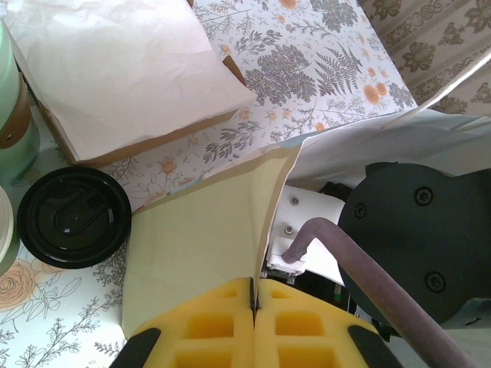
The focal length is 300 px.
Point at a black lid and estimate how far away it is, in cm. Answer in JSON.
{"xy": [74, 216], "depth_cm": 27.4}
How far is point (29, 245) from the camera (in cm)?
24.9
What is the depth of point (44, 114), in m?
0.287
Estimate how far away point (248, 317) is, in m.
0.068
